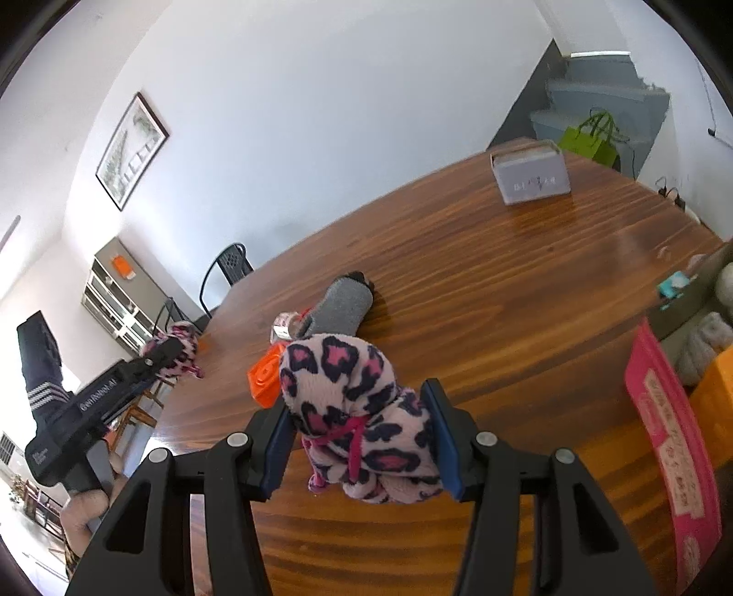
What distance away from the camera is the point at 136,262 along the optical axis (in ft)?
8.066

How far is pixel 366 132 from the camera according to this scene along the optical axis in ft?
4.927

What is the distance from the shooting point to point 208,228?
2122 mm

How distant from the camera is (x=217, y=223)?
208.2cm

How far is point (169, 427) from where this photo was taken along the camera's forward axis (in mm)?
428

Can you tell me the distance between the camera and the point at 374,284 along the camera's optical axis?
38.1 cm

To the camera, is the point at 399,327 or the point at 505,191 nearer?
the point at 399,327

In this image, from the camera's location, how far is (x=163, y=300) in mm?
2714

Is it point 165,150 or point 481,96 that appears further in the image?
point 165,150

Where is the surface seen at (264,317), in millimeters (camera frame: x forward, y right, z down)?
(519, -184, 8)

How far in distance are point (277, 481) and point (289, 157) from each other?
1999 mm

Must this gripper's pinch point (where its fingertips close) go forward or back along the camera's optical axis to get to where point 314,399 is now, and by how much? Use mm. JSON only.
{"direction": "back", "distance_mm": 37}

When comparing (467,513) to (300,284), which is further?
(300,284)

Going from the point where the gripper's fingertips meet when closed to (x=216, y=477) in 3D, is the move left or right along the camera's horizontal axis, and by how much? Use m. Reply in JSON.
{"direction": "left", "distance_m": 0.038}

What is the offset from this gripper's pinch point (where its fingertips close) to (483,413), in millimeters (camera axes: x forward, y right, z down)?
(47, 86, 35)

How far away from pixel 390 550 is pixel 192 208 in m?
2.591

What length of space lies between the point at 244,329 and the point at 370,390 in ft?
1.630

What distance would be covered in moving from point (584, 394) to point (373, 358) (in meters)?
0.154

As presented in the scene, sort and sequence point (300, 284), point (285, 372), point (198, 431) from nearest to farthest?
1. point (285, 372)
2. point (198, 431)
3. point (300, 284)

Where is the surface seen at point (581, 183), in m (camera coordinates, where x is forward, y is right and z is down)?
(0.281, 0.321, -0.188)

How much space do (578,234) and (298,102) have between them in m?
1.821

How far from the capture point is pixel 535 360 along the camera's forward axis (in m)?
0.179

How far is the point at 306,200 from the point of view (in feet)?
6.156

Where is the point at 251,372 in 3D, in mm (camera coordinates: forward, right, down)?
(291, -120, 65)

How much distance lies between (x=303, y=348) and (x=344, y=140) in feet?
6.022

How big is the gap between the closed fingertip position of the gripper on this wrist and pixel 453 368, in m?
0.117

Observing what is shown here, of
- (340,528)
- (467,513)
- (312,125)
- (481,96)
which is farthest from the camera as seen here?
(312,125)
